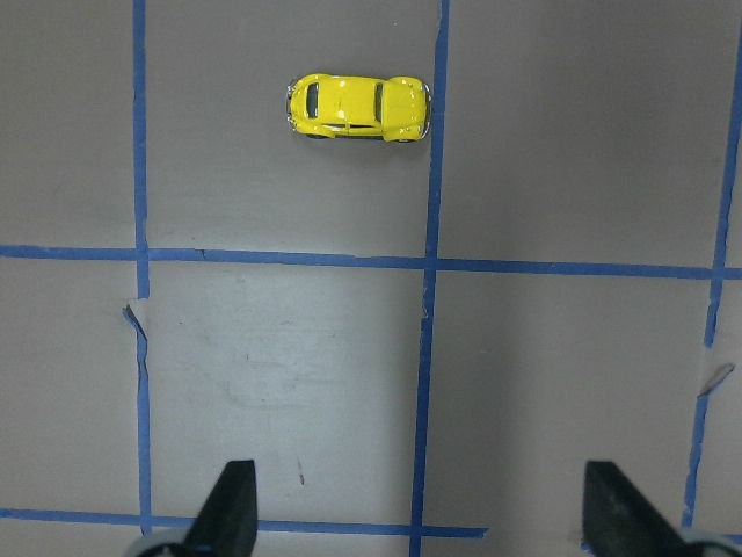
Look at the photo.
(1) For the fingers to point straight at the car, how much horizontal and vertical travel is needed (inches)? No need to be exact. Answer in JSON. Count left and down as positive.
Solution: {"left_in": 2, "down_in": -6}
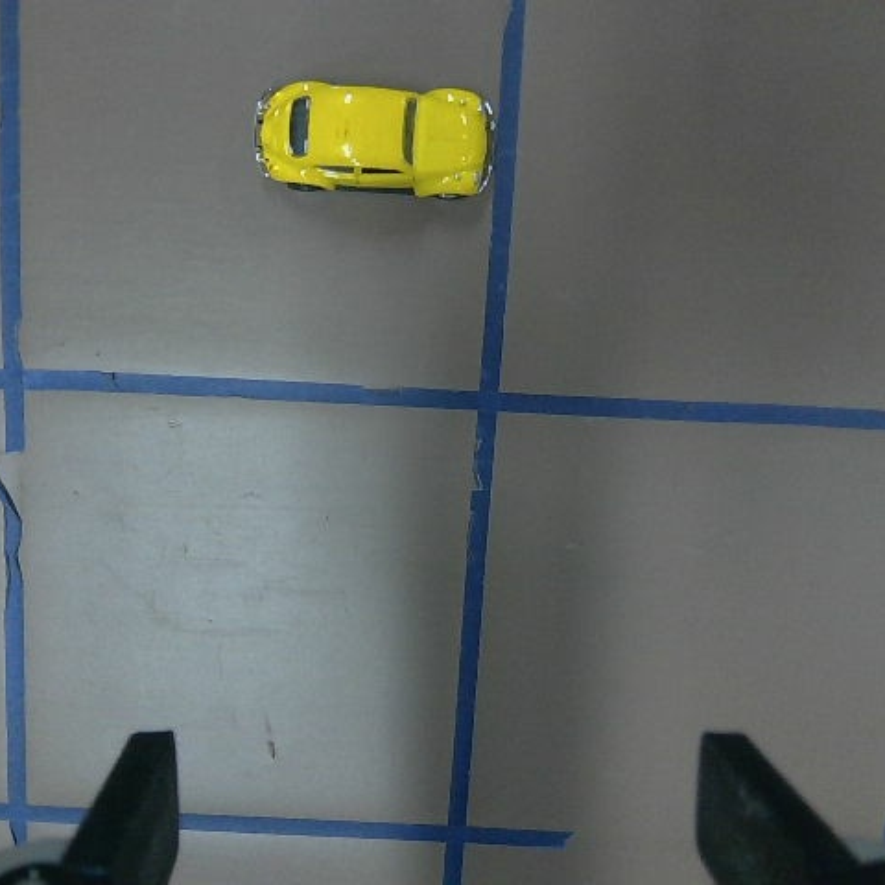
(2) For the fingers to point straight at the car, how much horizontal and vertical travel is needed (inches)? No need to be exact. Answer in JSON. Positive means left and down.
Solution: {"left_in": 1, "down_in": -7}
